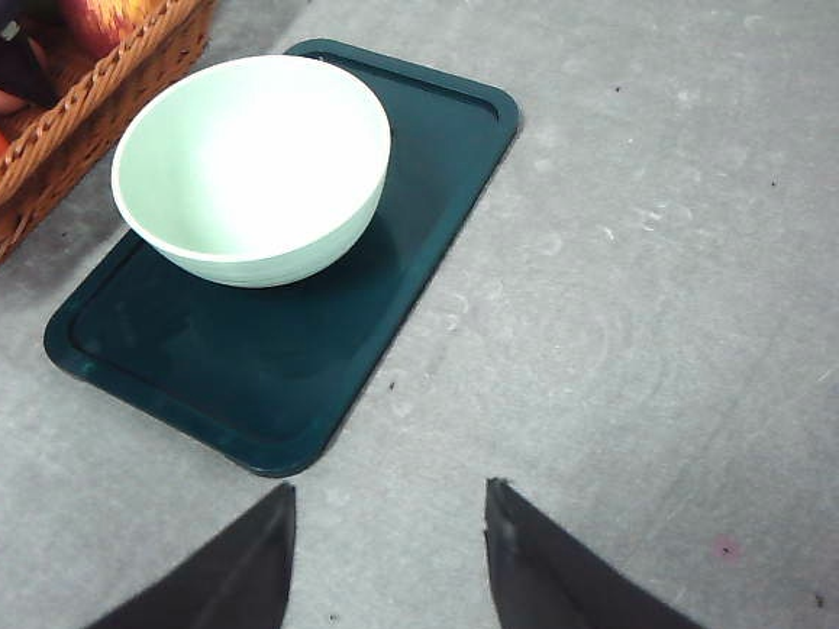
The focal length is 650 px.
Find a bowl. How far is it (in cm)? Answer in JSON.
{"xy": [248, 173], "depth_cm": 36.3}
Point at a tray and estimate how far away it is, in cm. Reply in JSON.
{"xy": [257, 373], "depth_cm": 32.0}
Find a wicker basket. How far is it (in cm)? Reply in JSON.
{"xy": [54, 145], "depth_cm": 33.3}
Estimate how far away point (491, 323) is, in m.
0.330
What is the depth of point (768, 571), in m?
0.266
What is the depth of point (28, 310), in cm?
35.2
